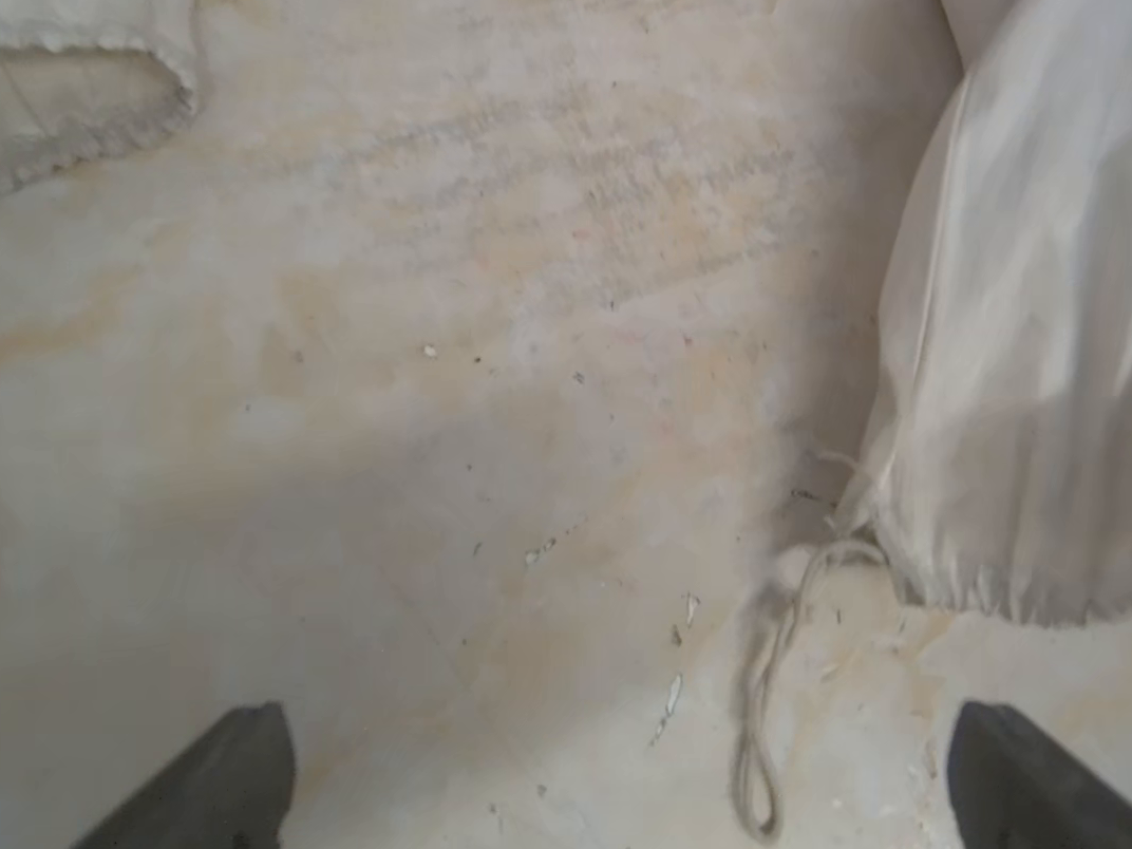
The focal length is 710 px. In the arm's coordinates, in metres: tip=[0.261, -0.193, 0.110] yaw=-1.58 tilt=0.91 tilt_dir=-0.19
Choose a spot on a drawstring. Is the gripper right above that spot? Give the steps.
Drawstring: pixel (762, 695)
Going straight down, the gripper lands at: (517, 693)
Offset right in the picture ≈ 0.066 m
Offset up in the picture ≈ -0.001 m
Picture right, in the arm's axes = (cos(yaw), sin(yaw)) = (cos(-1.58), sin(-1.58)) = (-0.009, -1.000)
Picture up, in the arm's axes = (-sin(yaw), cos(yaw)) = (1.000, -0.009)
Move = offset right × picture right + offset up × picture up = 0.066 × (-0.009, -1.000) + (-0.001) × (1.000, -0.009) = (-0.002, -0.066) m
Target = tip + move = (0.261, -0.193) + (-0.002, -0.066) = (0.259, -0.259) m
Length of the move = √((-0.002)² + (-0.066)²) = 0.066 m
Lined up (within 0.02 m)? 0.066 ≥ 0.02, so no
